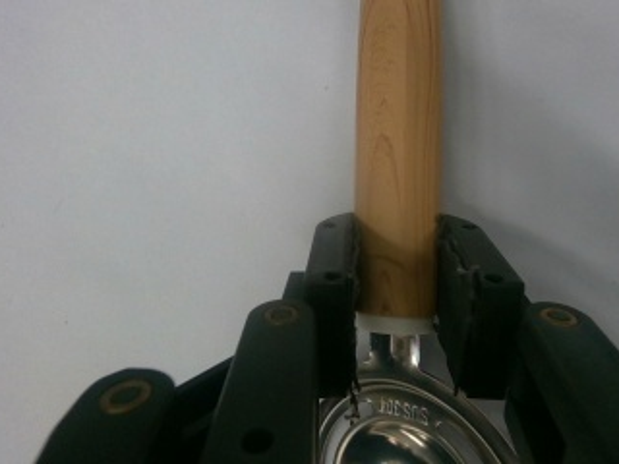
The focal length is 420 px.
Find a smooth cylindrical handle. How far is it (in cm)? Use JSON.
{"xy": [397, 80], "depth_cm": 9.0}
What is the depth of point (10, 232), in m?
0.146
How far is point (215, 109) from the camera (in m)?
0.133
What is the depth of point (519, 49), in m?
0.116
